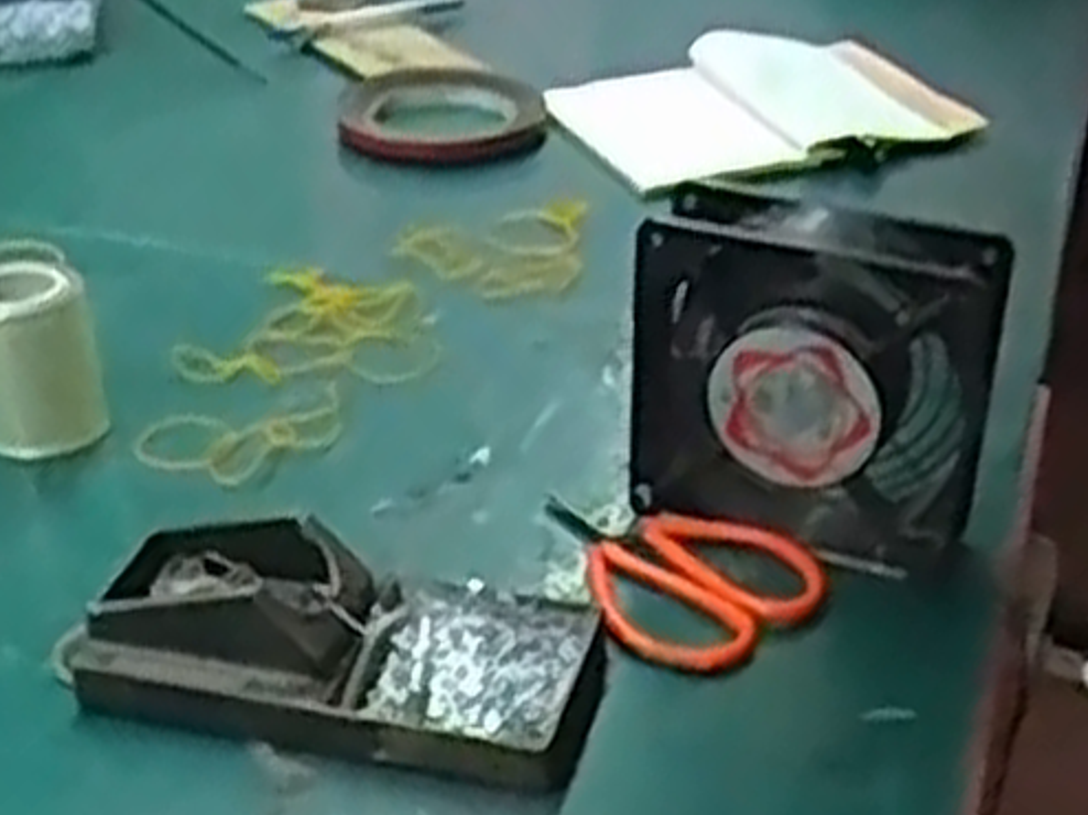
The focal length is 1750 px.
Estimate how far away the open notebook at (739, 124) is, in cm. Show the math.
Opposite edges: (544, 92), (985, 126)
Actual span ≈ 23.9 cm
Apparent span = √((985 - 544)² + (126 - 92)²) = 442 px
Distance = focal length × actual span / apparent span = 1750 × 23.9 / 442 = 94.6 cm
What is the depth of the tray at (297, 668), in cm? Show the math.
Opposite edges: (94, 599), (602, 697)
Actual span ≈ 16.8 cm
Apparent span = √((602 - 94)² + (697 - 599)²) = 517 px
Distance = focal length × actual span / apparent span = 1750 × 16.8 / 517 = 56.9 cm
